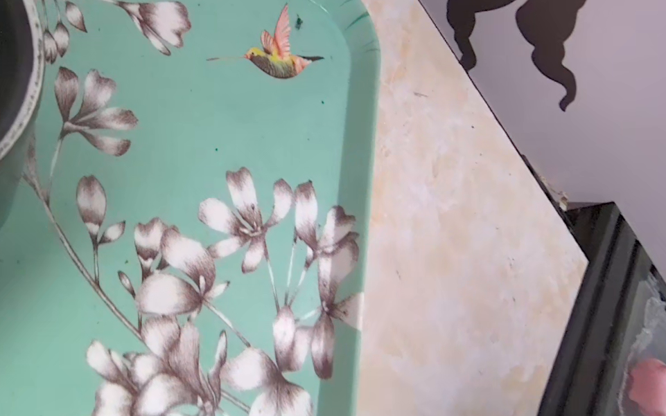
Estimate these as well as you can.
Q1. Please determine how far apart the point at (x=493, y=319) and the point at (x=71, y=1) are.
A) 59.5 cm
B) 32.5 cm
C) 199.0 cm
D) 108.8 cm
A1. B

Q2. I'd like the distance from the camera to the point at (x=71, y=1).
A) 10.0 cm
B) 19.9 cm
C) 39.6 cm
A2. B

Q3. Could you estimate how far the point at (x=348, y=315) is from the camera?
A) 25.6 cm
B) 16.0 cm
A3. A

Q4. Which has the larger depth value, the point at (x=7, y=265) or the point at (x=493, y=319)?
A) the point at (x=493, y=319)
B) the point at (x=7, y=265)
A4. A

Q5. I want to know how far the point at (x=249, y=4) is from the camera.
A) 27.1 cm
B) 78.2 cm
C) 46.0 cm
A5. A

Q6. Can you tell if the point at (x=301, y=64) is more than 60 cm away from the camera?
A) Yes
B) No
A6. B

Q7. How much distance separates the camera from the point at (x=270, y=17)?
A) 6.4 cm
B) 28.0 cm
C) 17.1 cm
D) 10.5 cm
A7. B

